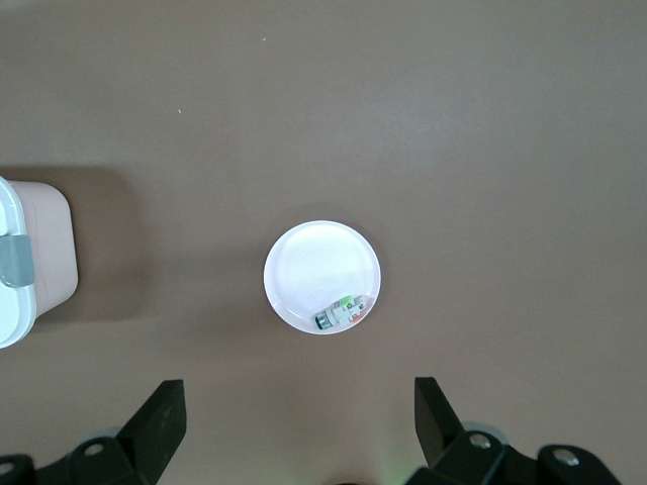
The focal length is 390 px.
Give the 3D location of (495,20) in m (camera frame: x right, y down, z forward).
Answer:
(0.249, -0.328, 0.568)

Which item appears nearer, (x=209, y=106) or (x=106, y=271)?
(x=209, y=106)

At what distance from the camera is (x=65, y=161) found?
61.6 cm

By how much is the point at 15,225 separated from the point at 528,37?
0.75 metres

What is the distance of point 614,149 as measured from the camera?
591mm

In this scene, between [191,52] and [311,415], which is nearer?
[191,52]

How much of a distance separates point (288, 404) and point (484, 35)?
663mm

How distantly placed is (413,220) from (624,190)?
1.074 feet

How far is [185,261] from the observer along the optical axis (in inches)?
25.09

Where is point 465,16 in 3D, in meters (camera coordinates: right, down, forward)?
(0.205, -0.334, 0.568)

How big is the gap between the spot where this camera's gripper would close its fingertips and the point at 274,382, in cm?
53.8

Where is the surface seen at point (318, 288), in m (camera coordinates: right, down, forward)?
(-0.011, 0.072, 0.636)

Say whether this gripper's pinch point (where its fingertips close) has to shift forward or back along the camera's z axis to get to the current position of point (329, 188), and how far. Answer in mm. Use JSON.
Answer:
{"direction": "forward", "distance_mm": 450}

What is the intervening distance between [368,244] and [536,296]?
28.7cm

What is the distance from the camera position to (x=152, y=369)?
2.191 ft

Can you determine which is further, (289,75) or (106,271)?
(106,271)

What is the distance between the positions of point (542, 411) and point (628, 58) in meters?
0.57

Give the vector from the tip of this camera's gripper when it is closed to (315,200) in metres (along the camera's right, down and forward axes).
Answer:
(-0.005, -0.128, 0.453)

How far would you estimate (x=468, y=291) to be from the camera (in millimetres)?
632

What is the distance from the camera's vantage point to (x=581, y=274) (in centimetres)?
62.3

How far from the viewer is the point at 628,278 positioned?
0.62m

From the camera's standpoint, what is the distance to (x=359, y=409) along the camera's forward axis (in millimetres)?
670

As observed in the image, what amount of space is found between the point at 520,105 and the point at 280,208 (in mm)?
397

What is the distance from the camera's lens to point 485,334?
2.110 feet

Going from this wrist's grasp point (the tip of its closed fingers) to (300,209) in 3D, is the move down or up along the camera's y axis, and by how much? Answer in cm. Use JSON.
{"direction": "up", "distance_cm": 11.4}
